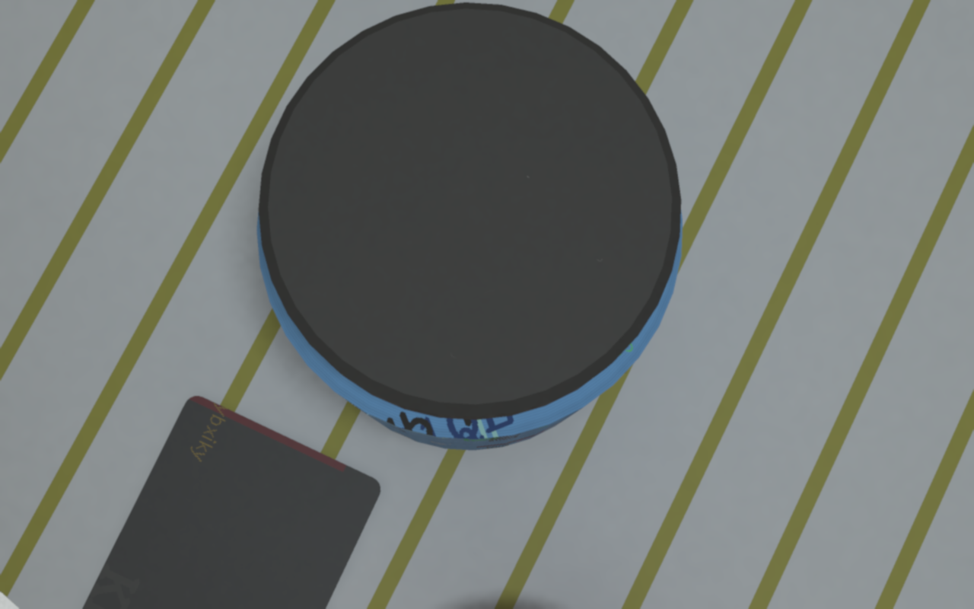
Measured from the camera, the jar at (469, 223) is 22.3 cm away.
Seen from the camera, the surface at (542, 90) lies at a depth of 22.6 cm.
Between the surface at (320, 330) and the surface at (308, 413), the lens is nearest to the surface at (320, 330).
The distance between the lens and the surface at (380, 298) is 22.0 cm.
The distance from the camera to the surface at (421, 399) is 21.8 cm.
